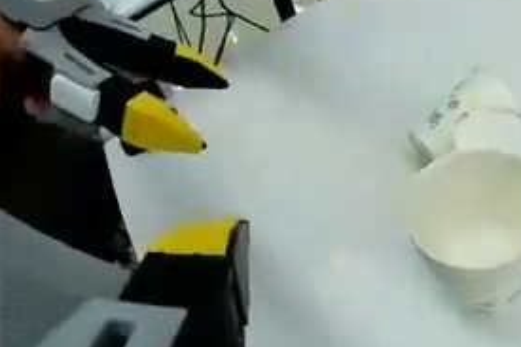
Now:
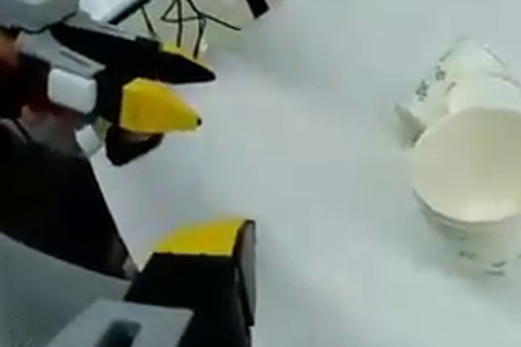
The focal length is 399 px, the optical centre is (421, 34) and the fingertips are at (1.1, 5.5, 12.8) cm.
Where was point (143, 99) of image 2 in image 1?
[145, 118]
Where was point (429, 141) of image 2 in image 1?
[430, 178]
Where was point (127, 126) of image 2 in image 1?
[128, 140]
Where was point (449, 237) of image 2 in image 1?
[442, 277]
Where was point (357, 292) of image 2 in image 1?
[352, 314]
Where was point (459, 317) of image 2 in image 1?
out of view
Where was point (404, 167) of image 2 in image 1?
[407, 202]
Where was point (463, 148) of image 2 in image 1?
[462, 191]
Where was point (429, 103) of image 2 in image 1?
[439, 131]
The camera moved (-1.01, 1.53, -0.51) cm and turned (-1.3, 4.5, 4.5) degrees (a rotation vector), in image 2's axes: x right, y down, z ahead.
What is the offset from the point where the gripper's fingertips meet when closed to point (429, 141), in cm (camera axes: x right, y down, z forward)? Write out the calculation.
Same point in image 1: (430, 178)
Lens distortion: too large to triangulate
Depth by eye ≈ 21.3 cm
Right of the camera = (x - centre x) × depth / focal length = (429 - 421) × 21.3 / 399 = 0.4 cm
Down from the camera = (y - centre y) × depth / focal length = (141 - 34) × 21.3 / 399 = 5.7 cm
Offset = (right, down, depth) - fingertips = (0.4, 5.7, 21.3) - (1.1, 5.5, 12.8) = (-0.7, 0.2, 8.5) cm
Between the fingers? no
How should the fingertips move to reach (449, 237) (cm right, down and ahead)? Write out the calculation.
Same point in image 1: (442, 277)
Lens distortion: too large to triangulate
Depth by eye ≈ 19.8 cm
Right of the camera ≈ 1.5 cm
Down from the camera ≈ 11.1 cm
Offset = (right, down, depth) - fingertips = (1.5, 11.1, 19.8) - (1.1, 5.5, 12.8) = (0.4, 5.6, 7.0) cm
Between the fingers? no
